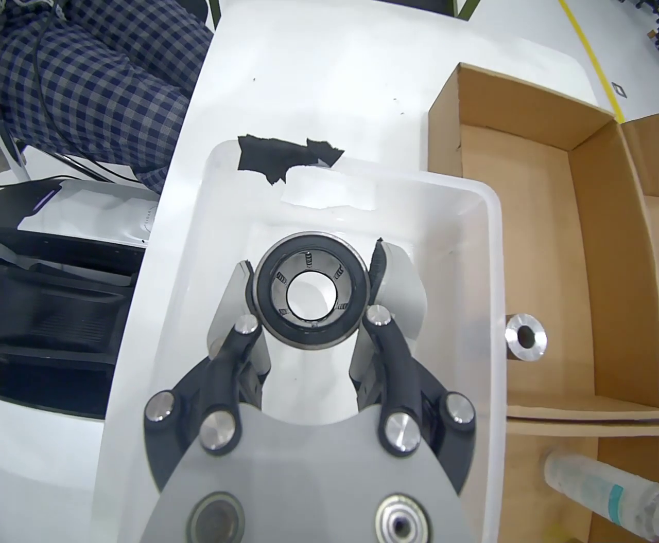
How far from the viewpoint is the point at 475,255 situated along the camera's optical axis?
166 millimetres

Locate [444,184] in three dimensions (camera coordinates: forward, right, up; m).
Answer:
(0.164, 0.086, 0.051)

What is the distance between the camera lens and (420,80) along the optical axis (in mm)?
313

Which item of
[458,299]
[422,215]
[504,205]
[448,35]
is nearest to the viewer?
[458,299]

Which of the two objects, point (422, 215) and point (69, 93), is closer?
point (422, 215)

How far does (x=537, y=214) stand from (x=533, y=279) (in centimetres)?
8.2

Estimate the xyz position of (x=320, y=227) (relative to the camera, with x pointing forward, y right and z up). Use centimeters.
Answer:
(25.1, 0.1, 3.4)

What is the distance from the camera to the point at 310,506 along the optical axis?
0.148 feet

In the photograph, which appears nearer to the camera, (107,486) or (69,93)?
(107,486)

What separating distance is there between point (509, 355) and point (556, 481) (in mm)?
134

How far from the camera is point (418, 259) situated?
0.244 metres

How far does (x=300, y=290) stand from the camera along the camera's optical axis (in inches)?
9.23

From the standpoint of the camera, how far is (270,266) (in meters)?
0.107

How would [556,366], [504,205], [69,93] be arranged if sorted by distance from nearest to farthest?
[556,366] < [504,205] < [69,93]

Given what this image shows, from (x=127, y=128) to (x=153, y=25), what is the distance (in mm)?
197

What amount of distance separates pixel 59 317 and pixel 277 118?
22.63 inches

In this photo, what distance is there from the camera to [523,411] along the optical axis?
0.512ft

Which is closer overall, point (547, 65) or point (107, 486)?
point (107, 486)

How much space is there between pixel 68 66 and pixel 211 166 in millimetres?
354

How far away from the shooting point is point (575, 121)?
25.8cm

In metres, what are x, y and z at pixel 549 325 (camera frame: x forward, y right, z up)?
(0.238, 0.241, -0.068)

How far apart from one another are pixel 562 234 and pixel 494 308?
8.89 inches

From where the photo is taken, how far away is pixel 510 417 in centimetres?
15.8
